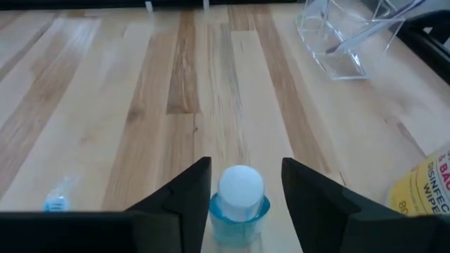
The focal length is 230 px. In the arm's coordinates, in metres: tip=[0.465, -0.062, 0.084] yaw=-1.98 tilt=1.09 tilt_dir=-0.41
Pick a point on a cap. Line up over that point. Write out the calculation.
Cap: pixel (240, 186)
Going straight down, the gripper lands at: (246, 173)
Gap right in the image ≈ -0.003 m
Gap up in the image ≈ -0.007 m
Image right, in the arm's axes = (cos(yaw), sin(yaw)) = (cos(-1.98), sin(-1.98)) = (-0.398, -0.917)
Image up, in the arm's axes = (-sin(yaw), cos(yaw)) = (0.917, -0.398)
Move = gap right × image right + gap up × image up = -0.003 × (-0.398, -0.917) + (-0.007) × (0.917, -0.398) = (-0.005, 0.006) m
Target = tip + move = (0.465, -0.062) + (-0.005, 0.006) = (0.460, -0.056) m
Length of the move = √((-0.005)² + 0.006²) = 0.008 m
Lined up to begin with (within 0.02 m)? 0.008 < 0.02, so yes
